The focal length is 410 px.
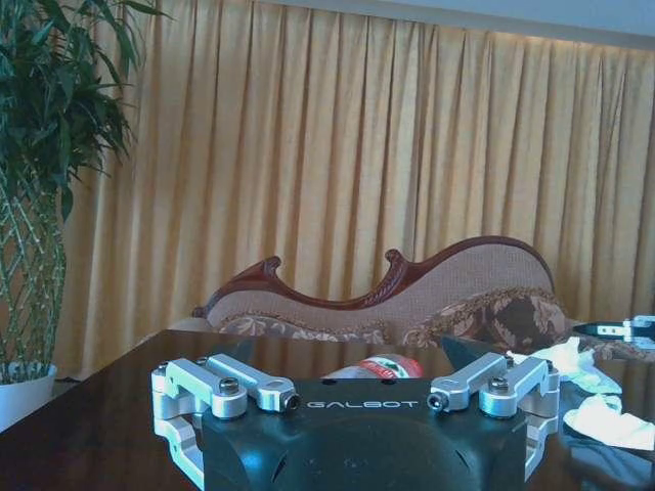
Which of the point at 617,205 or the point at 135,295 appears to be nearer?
the point at 135,295

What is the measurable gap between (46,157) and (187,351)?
4.956 feet

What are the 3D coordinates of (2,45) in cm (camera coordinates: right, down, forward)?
(-120.4, -75.4, 147.0)

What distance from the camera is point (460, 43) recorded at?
2.496 metres

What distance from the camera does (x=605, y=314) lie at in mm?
2538

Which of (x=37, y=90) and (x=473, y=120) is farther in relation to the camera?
(x=473, y=120)

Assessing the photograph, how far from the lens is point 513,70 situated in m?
2.528

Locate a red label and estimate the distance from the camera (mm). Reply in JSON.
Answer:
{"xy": [384, 370], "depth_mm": 376}

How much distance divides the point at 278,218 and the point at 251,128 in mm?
558

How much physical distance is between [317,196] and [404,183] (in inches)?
20.74

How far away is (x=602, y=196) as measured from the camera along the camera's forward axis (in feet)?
8.530

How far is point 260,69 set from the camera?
93.67 inches

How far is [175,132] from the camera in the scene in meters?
2.349

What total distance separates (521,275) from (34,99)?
86.60 inches

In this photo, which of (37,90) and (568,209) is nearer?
(37,90)

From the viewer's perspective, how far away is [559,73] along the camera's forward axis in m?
2.551

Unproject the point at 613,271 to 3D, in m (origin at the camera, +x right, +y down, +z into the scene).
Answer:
(1.862, 0.138, 2.623)

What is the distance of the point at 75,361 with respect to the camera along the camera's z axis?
233.9 centimetres
